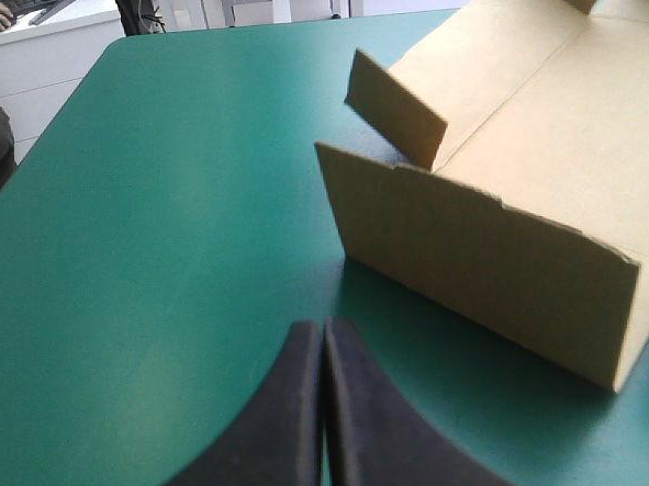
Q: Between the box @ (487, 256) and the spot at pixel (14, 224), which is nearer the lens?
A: the box @ (487, 256)
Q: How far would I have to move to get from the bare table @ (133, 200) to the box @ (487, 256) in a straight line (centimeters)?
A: Close to 29.4 centimeters.
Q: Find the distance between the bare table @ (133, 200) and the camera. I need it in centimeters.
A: Maybe 44.5 centimeters.
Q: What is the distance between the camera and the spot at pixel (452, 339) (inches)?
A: It's about 12.6 inches away.
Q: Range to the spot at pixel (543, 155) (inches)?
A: Looks like 16.0 inches.
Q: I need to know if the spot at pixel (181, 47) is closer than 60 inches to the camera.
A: Yes.
